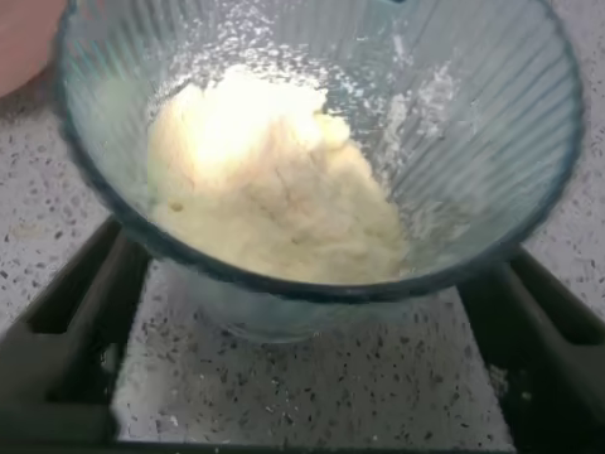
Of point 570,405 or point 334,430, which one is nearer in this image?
point 570,405

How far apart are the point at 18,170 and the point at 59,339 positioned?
0.128m

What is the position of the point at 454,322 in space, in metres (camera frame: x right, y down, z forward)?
(0.059, 0.037, 0.166)

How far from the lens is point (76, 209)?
16.1 centimetres

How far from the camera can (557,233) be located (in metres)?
0.188

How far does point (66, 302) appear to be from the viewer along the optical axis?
0.262 feet

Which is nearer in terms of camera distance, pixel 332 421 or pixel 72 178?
pixel 332 421

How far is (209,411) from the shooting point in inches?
5.51

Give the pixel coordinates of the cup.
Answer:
(470, 87)

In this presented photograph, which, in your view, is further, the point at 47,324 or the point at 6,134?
the point at 6,134

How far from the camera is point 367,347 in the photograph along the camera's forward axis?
15.7cm

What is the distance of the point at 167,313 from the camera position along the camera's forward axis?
0.494 feet

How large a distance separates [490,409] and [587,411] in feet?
0.306

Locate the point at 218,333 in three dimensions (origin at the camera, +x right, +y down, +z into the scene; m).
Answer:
(-0.031, 0.040, 0.151)

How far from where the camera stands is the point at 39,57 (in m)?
0.149

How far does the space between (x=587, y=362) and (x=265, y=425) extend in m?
0.101

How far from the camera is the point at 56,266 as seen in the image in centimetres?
15.1
